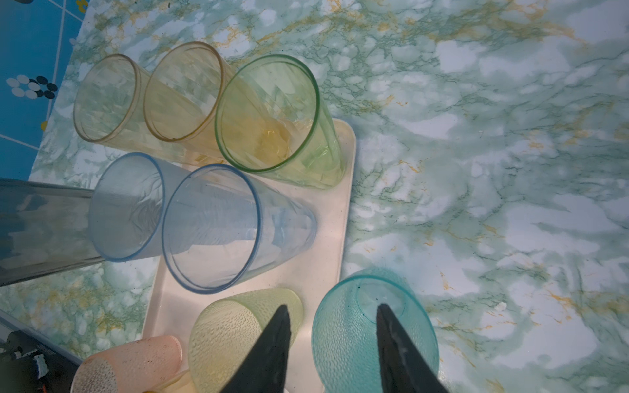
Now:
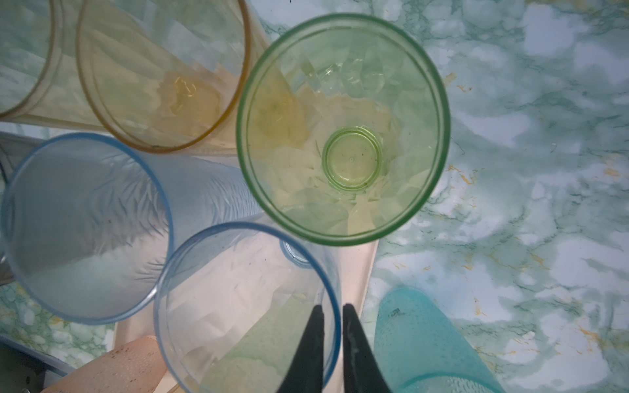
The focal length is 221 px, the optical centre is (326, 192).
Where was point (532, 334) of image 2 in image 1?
[503, 305]
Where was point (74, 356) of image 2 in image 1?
hidden
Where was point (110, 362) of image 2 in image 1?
[135, 344]
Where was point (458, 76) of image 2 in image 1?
[395, 96]
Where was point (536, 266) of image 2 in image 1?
[491, 235]
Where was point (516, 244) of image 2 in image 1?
[468, 217]
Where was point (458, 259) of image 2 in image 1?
[418, 237]
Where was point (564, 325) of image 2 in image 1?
[534, 292]
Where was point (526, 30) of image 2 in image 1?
[440, 58]
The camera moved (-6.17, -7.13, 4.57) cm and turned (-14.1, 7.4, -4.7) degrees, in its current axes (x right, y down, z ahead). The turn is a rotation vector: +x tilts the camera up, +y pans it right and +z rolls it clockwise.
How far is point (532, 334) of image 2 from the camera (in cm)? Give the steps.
In image 1: (503, 305)
Lens distortion: small, but non-square pixels can throw off triangulation
Depth by eye ≈ 21.4 cm
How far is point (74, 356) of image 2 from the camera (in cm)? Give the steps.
In image 1: hidden, so can't triangulate
Depth by eye ≈ 28.6 cm
